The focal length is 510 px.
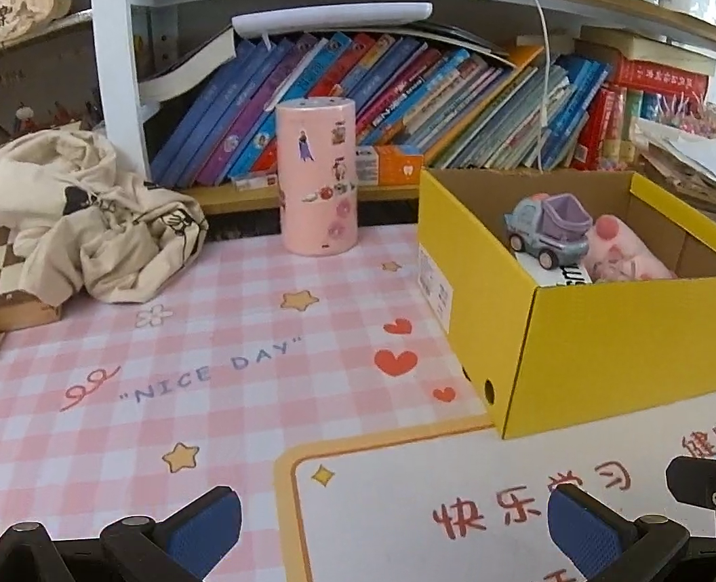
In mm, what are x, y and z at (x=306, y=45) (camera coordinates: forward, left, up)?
(596, 69, 316)

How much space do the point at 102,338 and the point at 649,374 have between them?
468mm

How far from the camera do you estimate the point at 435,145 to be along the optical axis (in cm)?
68.0

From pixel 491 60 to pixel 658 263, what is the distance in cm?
38.6

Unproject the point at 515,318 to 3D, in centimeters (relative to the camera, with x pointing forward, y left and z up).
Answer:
(29.1, -9.3, -1.5)

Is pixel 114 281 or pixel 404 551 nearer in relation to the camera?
pixel 404 551

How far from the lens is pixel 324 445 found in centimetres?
32.4

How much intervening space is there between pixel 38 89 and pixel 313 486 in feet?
2.73

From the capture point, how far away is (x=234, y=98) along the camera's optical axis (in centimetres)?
61.2

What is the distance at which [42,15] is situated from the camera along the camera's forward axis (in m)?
0.43

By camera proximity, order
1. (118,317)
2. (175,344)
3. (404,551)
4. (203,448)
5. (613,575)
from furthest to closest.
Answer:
1. (118,317)
2. (175,344)
3. (203,448)
4. (404,551)
5. (613,575)

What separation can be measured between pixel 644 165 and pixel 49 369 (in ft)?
2.69

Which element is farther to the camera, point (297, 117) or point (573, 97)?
point (573, 97)

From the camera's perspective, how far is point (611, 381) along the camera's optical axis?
0.31 meters

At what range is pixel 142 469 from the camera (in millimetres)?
305

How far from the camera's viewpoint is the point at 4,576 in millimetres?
65

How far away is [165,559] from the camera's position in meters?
0.07

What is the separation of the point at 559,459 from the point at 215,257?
42.5cm

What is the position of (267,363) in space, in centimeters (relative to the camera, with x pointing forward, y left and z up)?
(39.9, 7.3, -5.7)

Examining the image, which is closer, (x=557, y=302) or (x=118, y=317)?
(x=557, y=302)

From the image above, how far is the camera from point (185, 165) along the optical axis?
25.22 inches

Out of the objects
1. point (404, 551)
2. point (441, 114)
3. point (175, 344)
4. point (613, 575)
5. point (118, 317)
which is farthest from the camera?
point (441, 114)

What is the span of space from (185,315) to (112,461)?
0.591 ft
